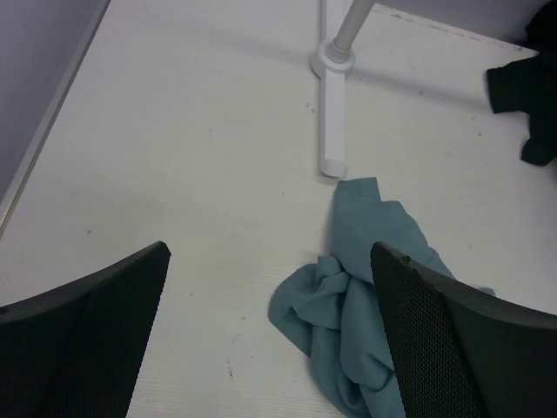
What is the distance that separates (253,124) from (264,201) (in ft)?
0.356

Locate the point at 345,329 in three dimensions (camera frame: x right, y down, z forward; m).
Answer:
(0.060, 0.115, 0.331)

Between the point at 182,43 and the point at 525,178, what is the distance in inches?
20.97

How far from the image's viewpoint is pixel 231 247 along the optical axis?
0.389 metres

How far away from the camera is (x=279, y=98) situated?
465 mm

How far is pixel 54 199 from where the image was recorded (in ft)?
1.216

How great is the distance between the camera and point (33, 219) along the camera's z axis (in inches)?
14.18

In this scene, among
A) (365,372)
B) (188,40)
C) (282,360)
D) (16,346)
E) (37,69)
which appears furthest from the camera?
(188,40)

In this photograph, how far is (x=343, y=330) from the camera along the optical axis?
13.14 inches

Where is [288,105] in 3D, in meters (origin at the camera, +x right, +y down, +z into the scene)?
(0.006, -0.145, 0.464)

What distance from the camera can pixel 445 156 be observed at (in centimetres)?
48.5

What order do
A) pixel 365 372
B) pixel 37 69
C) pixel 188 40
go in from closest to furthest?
pixel 365 372 < pixel 37 69 < pixel 188 40

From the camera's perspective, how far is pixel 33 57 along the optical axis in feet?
1.299

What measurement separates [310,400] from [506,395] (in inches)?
13.06

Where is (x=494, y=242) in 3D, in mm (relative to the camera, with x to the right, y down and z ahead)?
(285, 42, 454)

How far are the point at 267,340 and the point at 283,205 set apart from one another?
156mm

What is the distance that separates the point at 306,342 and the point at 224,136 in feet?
0.873

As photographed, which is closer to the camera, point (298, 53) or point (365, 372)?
point (365, 372)

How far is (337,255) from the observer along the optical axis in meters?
0.375

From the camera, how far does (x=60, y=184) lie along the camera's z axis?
377 millimetres

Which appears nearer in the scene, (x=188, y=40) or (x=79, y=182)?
(x=79, y=182)

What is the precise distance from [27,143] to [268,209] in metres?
0.292

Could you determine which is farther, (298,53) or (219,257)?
(298,53)
